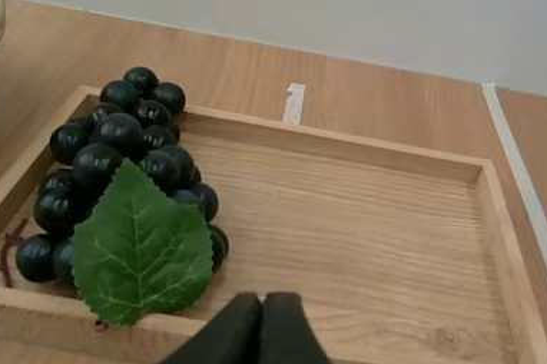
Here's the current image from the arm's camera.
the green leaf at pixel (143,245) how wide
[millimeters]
53 mm
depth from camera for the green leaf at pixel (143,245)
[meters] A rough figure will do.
0.21 m
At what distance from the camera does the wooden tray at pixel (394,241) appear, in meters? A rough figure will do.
0.30 m
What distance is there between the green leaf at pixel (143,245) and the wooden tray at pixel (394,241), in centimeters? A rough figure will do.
14 cm
